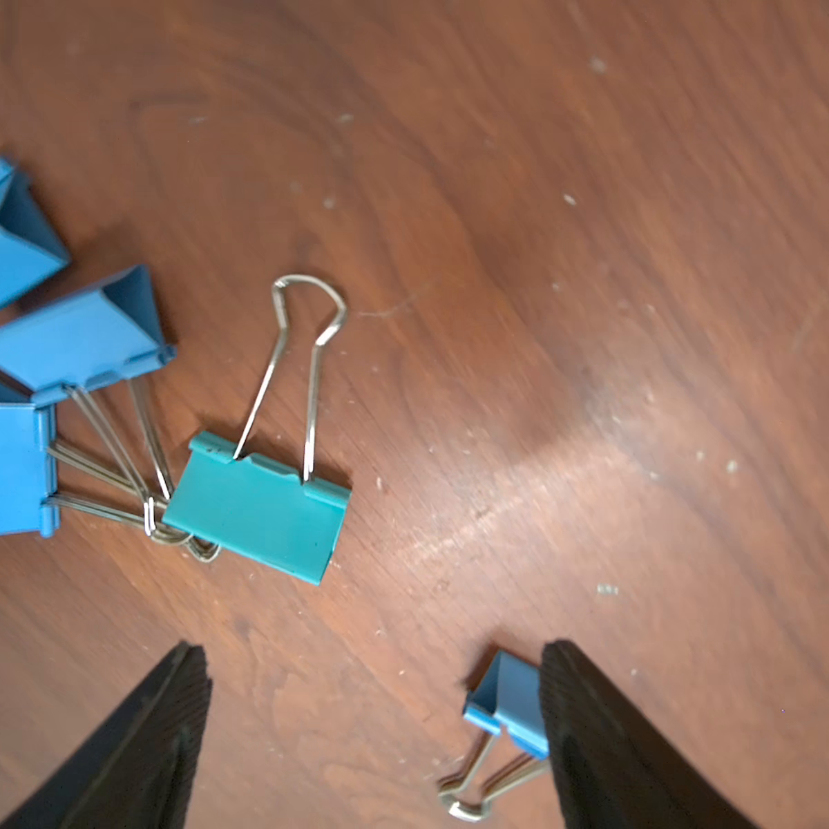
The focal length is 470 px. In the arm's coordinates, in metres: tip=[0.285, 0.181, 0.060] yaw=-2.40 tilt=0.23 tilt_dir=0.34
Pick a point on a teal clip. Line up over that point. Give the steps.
Teal clip: at (259, 505)
Where the gripper would land: (418, 515)
Error right in the image ≈ -0.046 m
Error up in the image ≈ 0.004 m
Image right, in the arm's axes = (cos(yaw), sin(yaw)) = (cos(-2.40), sin(-2.40)) = (-0.737, -0.675)
Image up, in the arm's axes = (-sin(yaw), cos(yaw)) = (0.675, -0.737)
Move = error right * image right + error up * image up = -0.046 * (-0.737, -0.675) + 0.004 * (0.675, -0.737) = (0.037, 0.028) m
New position = tip + move = (0.285, 0.181) + (0.037, 0.028) = (0.322, 0.209) m
Distance to move = sqrt(0.037^2 + 0.028^2) = 0.046 m
Lined up before the move (within 0.02 m)? 0.046 >= 0.02, so no
